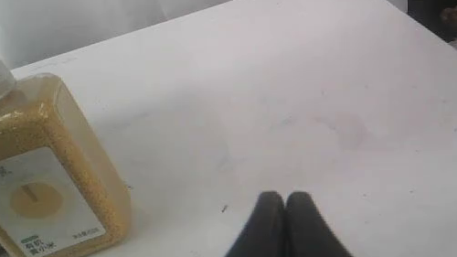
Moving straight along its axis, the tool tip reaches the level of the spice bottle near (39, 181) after 16 centimetres.
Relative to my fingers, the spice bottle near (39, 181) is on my left.
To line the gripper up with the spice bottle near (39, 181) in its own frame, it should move 16 centimetres left and 8 centimetres down.
